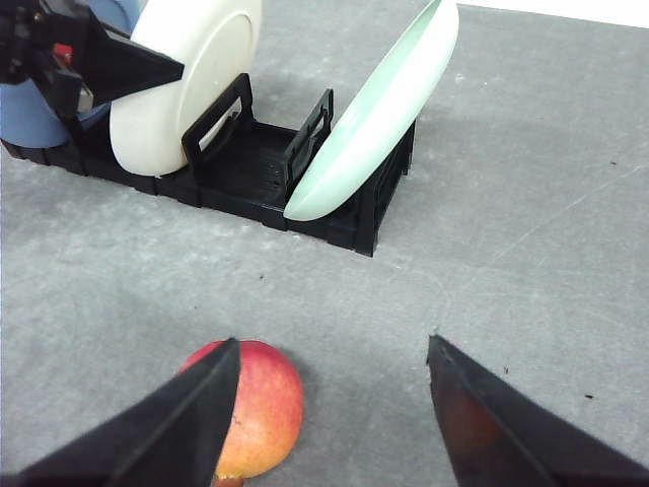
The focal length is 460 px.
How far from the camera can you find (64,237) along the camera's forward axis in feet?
1.34

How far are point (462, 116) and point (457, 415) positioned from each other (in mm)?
447

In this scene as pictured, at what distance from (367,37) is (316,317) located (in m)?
0.42

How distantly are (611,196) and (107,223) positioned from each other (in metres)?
0.46

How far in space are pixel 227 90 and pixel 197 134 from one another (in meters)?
0.06

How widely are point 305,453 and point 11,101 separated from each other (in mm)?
355

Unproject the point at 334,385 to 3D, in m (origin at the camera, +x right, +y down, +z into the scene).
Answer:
(0.000, 0.098, 0.316)

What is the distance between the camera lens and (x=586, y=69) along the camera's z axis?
54.2 centimetres

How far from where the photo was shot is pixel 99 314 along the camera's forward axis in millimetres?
358

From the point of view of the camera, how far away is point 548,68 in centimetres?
54.5

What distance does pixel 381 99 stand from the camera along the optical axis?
26.2cm

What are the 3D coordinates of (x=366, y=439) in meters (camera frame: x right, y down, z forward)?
(0.021, 0.126, 0.293)

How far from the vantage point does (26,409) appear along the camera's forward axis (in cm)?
31.3

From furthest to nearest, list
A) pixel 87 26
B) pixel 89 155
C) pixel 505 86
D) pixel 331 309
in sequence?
pixel 505 86 > pixel 89 155 > pixel 331 309 > pixel 87 26

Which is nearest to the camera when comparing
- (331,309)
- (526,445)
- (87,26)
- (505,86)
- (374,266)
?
(526,445)

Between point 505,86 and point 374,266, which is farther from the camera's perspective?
point 505,86

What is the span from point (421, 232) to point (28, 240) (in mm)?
346

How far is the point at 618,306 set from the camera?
34.4cm

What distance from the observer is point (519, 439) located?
0.08 m

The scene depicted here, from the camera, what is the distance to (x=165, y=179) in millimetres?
419

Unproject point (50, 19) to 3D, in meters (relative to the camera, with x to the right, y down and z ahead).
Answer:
(-0.161, -0.126, 0.260)

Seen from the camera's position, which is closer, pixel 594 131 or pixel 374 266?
pixel 374 266

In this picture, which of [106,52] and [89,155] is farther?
[89,155]
